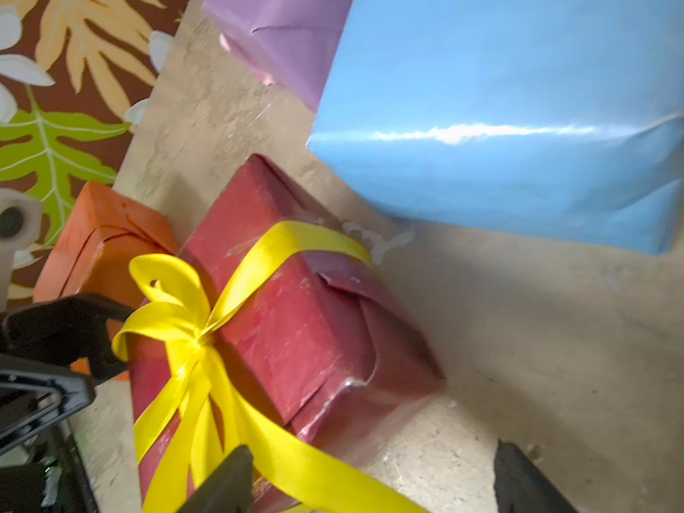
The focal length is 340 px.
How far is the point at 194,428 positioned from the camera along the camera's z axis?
142 millimetres

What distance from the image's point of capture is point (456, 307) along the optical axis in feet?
0.55

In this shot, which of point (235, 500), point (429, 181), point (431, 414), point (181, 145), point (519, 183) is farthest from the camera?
point (181, 145)

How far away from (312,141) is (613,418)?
16.0 cm

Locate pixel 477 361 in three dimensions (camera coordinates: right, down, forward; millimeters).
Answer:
(65, 47, 155)

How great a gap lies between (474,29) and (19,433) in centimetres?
26.4

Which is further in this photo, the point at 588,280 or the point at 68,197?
the point at 68,197

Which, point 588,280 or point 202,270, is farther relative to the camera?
point 202,270

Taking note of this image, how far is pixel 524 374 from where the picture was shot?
141 mm

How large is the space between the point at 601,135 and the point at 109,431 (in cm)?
46.8

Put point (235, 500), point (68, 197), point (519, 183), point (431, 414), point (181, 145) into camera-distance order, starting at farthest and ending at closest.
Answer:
point (68, 197), point (181, 145), point (431, 414), point (519, 183), point (235, 500)

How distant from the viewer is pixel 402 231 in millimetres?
204

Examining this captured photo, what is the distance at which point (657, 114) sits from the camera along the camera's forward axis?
0.241 feet

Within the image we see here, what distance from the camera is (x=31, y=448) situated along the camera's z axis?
449 millimetres

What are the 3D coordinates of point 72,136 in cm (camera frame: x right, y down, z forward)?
(-43.2, -17.9, 59.9)

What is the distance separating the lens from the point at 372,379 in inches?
4.40

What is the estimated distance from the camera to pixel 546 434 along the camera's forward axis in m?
0.13

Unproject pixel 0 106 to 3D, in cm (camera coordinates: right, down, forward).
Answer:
(-48.4, -19.7, 53.9)

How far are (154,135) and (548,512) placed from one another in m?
0.61

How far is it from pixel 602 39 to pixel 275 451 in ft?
0.48

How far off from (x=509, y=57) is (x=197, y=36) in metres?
0.57

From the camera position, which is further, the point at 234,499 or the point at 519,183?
the point at 519,183

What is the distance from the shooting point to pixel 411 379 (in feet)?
0.43
